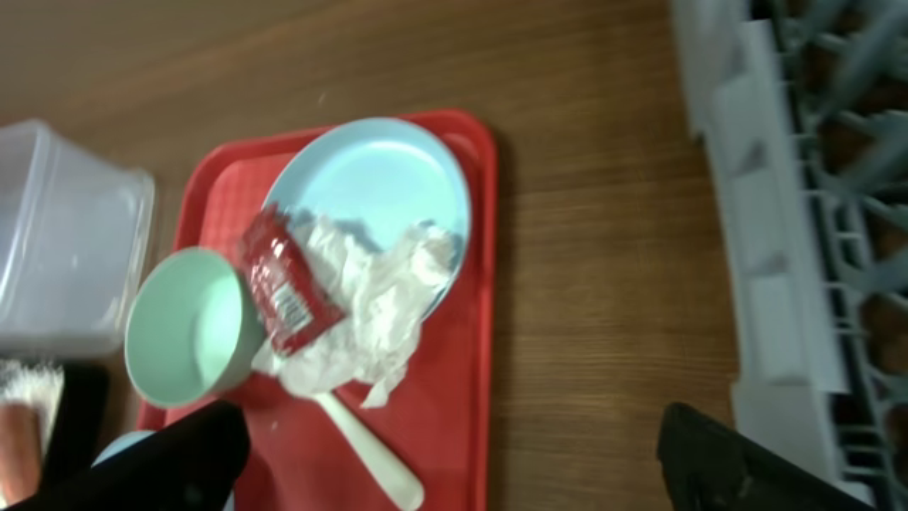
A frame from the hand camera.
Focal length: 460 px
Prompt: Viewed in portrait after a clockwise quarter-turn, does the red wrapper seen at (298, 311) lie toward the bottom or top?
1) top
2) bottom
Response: 1)

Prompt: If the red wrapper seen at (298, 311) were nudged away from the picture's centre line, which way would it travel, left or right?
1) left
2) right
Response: 1)

